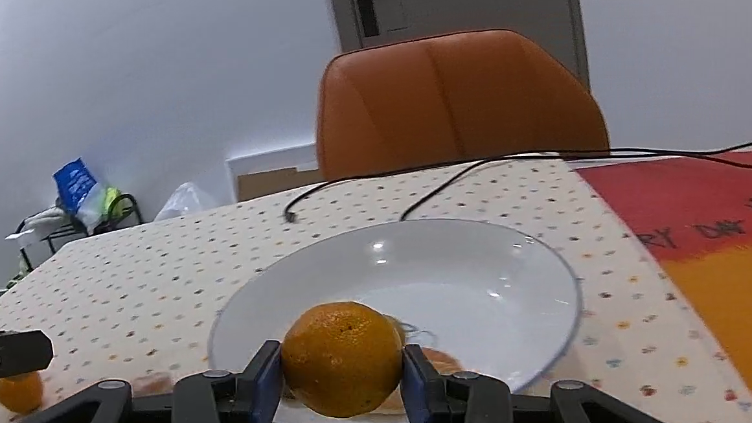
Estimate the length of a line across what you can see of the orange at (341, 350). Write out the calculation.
Physical size: about 3.3 cm
Edge pixels: (341, 302), (341, 417)
Apparent size = 417 - 302 = 115 px
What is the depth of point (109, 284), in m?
0.467
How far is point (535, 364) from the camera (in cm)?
19.9
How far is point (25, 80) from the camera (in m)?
1.775
